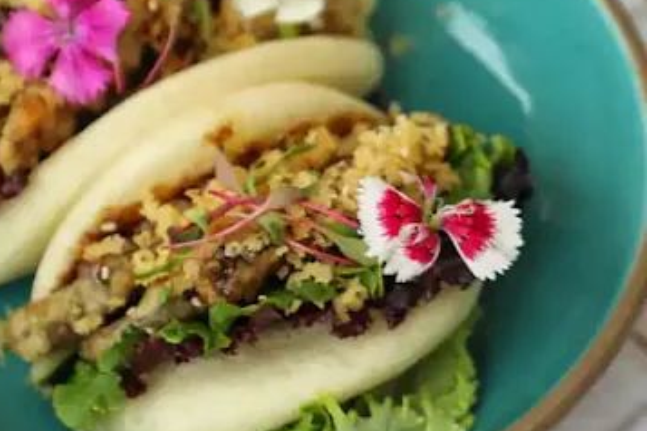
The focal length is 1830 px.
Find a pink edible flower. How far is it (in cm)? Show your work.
Pixel: (423, 227)
Endpoints: (357, 218), (522, 243)
Apparent size = √((522 − 357)² + (243 − 218)²) = 167 px
True size ≈ 3.5 cm
Depth = focal length × true size ÷ apparent size = 1830 × 3.5 ÷ 167 = 38.4 cm
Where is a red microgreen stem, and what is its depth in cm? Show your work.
Pixel: (223, 230)
Endpoints: (169, 249), (267, 210)
Apparent size = √((267 − 169)² + (249 − 210)²) = 105 px
True size ≈ 2.2 cm
Depth = focal length × true size ÷ apparent size = 1830 × 2.2 ÷ 105 = 38.3 cm
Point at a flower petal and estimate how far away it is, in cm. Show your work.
Pixel: (484, 234)
Endpoints: (452, 205), (513, 261)
Apparent size = √((513 − 452)² + (261 − 205)²) = 83 px
True size ≈ 1.7 cm
Depth = focal length × true size ÷ apparent size = 1830 × 1.7 ÷ 83 = 37.5 cm
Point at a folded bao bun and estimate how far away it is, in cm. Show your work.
Pixel: (276, 352)
Endpoints: (185, 116), (283, 424)
Apparent size = √((283 − 185)² + (424 − 116)²) = 323 px
True size ≈ 6.9 cm
Depth = focal length × true size ÷ apparent size = 1830 × 6.9 ÷ 323 = 39.1 cm
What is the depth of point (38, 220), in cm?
40.5
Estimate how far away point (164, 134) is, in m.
0.397
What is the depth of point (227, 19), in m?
0.422
